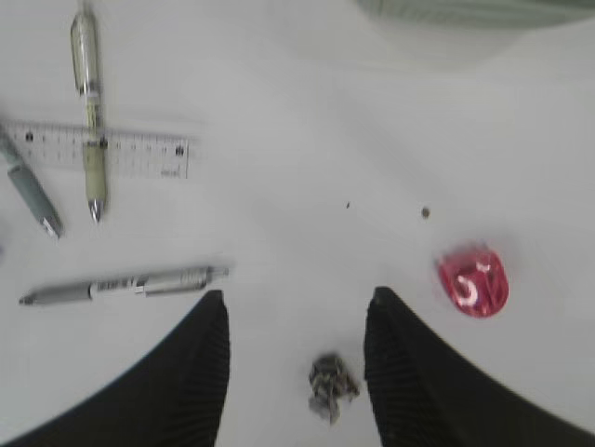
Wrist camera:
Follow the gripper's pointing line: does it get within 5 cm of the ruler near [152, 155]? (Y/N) N.
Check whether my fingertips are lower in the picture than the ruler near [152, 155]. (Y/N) Y.
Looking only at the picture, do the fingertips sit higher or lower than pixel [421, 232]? Lower.
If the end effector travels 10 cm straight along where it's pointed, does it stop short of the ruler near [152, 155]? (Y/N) Y.
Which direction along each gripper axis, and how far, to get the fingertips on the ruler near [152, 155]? 9.2 cm to the left, 2.3 cm down, 19.4 cm forward.
